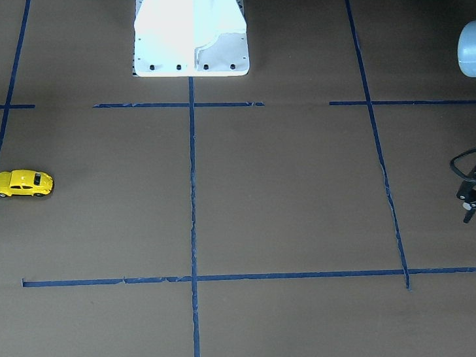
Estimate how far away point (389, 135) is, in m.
0.98
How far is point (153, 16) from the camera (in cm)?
102.5
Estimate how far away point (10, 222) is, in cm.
86.2
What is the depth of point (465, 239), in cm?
88.8
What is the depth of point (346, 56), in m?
1.07
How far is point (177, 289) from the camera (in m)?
0.82
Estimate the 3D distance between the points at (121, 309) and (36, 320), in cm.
14.6
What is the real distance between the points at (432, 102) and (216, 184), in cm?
53.4
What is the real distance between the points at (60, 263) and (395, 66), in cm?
86.7
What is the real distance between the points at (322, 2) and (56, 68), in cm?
66.6
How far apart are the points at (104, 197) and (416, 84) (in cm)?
75.3
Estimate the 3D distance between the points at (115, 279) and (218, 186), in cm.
27.2
